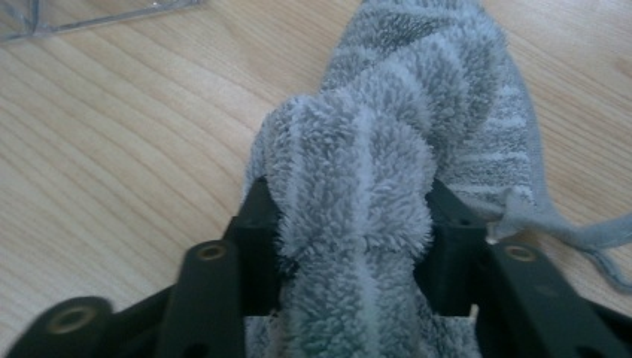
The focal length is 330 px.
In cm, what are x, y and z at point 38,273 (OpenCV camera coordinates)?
(-10.2, 3.5, 11.8)

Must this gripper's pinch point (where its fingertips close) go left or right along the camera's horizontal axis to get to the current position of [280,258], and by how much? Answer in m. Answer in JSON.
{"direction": "left", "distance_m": 0.017}

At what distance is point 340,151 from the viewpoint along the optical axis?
0.251 ft

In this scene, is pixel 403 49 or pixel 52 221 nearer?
pixel 403 49

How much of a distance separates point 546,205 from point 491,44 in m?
0.05

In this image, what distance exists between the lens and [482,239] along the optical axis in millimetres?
71

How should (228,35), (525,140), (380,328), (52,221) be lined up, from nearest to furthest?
(380,328) → (525,140) → (52,221) → (228,35)

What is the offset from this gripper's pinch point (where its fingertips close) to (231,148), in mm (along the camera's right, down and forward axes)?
(-42, -19, 17)

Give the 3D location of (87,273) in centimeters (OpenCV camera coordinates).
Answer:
(-8.3, 3.5, 11.7)

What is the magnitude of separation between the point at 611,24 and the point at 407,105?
5.19 inches

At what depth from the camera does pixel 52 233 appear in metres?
0.12

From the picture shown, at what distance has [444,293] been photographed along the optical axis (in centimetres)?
7.3

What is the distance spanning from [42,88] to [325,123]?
0.14 meters

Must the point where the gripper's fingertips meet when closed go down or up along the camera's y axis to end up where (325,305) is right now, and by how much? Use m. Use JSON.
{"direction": "down", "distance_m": 0.021}

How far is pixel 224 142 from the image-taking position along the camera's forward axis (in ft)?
0.43

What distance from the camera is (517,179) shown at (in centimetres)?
10.0

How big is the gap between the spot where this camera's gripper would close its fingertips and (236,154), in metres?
0.05

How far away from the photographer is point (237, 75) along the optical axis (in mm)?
139

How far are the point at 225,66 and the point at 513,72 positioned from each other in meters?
0.12

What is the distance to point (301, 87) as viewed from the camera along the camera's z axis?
137mm

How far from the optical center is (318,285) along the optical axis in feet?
0.24

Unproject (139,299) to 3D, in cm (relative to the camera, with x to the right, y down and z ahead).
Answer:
(-6.3, 4.3, 11.4)

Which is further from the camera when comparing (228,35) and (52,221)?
(228,35)

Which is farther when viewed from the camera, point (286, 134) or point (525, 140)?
point (525, 140)

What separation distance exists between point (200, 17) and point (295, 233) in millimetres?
124

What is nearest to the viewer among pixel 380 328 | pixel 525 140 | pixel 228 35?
pixel 380 328

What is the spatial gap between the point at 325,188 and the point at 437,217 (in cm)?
2.7
